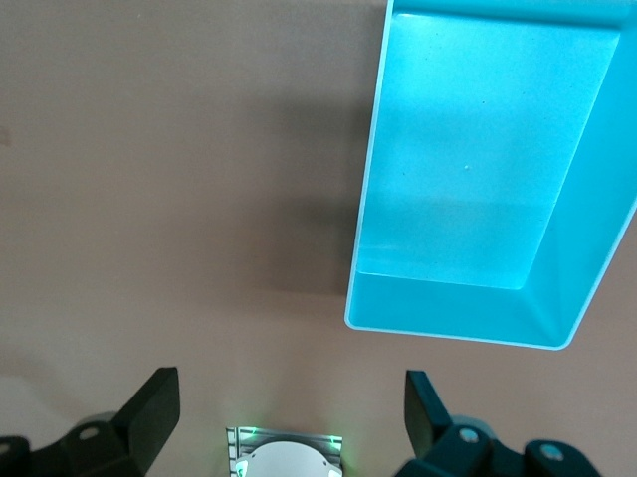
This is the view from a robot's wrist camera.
Please tell me the depth of the box at (479, 170) as seen from the camera. (in cm) Roughly is fine.
43 cm
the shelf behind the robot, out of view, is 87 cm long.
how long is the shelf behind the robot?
87 cm
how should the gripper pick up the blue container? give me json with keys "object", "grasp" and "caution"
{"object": "blue container", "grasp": "pinch one side wall near the rim, with one finger inside and one outside", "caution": "grip gently so the wall doesn't bend, and keep it level when lifting"}
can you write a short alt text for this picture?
a robot gripper's view of an open blue container on a plain brownish surface.
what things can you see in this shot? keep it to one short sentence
a blue plastic bin, two black gripper fingers and a white rounded part with green lights, over a plain brownish surface.
